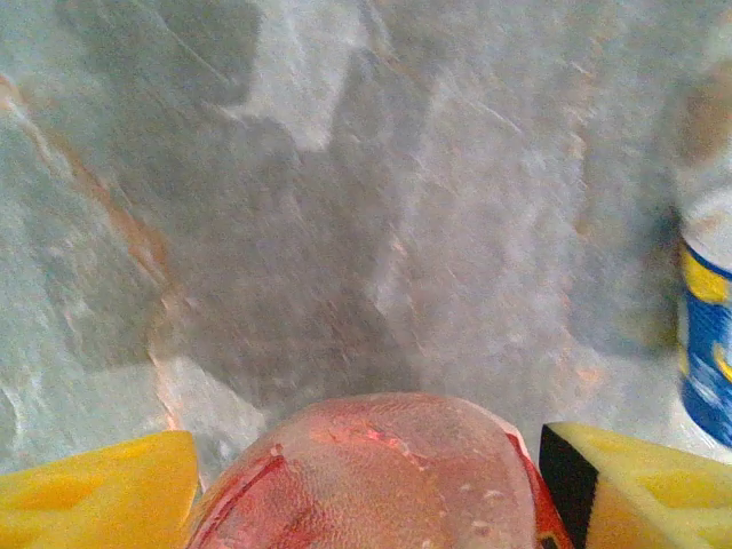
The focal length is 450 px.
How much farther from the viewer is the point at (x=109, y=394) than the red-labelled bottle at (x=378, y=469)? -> by 38 mm
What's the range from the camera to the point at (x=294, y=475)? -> Estimated at 70 mm.
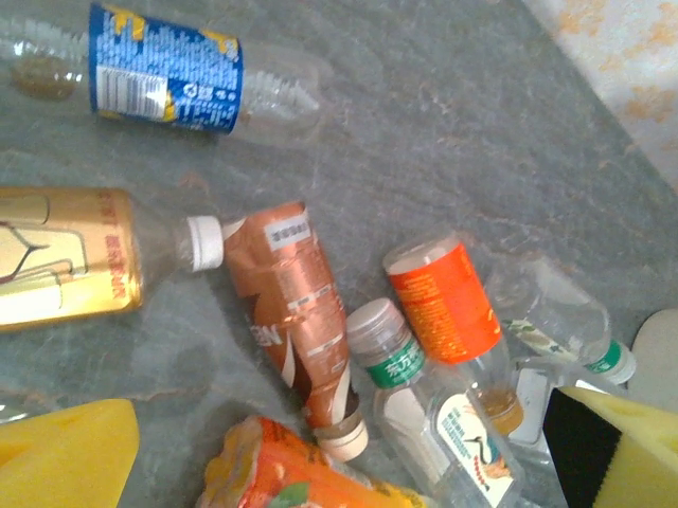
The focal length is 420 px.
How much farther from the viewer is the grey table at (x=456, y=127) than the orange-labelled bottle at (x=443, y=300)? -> by 112 mm
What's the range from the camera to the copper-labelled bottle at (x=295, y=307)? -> Estimated at 231 mm.
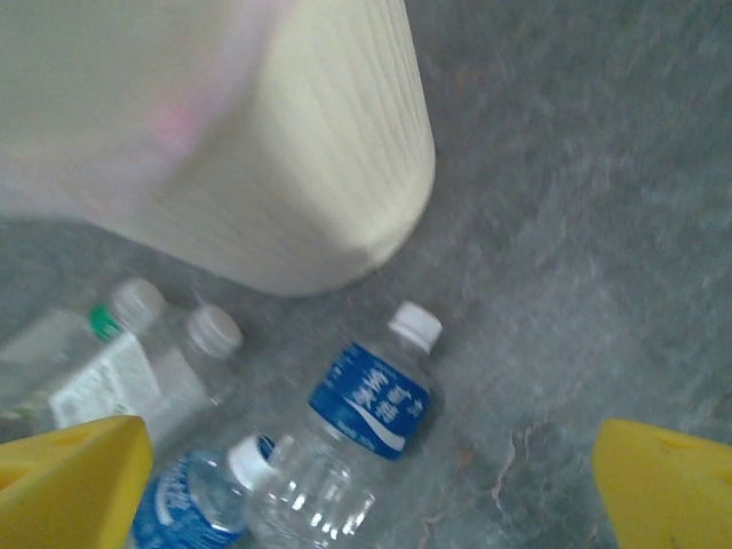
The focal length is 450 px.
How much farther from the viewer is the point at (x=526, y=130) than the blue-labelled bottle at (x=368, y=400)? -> by 94 mm
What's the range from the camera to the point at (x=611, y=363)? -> Estimated at 275 mm.
